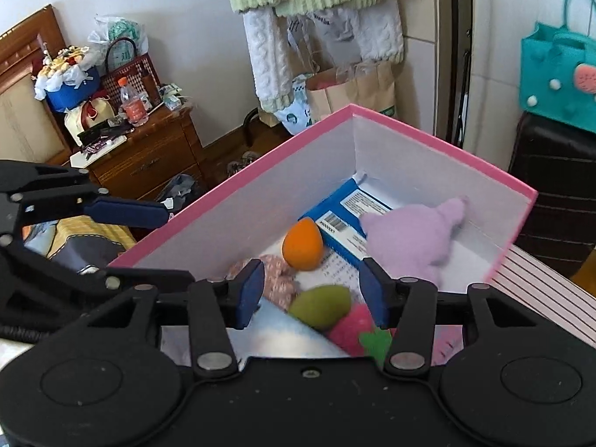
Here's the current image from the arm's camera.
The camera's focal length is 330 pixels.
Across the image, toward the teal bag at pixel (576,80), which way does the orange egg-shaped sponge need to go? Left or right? right
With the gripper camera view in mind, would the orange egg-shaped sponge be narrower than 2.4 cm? no
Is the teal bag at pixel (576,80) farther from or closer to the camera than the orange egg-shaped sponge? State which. farther
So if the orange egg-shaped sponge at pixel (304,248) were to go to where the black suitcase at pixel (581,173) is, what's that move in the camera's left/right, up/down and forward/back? right by 64.5 cm, up by 9.8 cm, forward by 27.7 cm
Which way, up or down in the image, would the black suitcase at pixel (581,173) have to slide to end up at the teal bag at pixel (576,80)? up
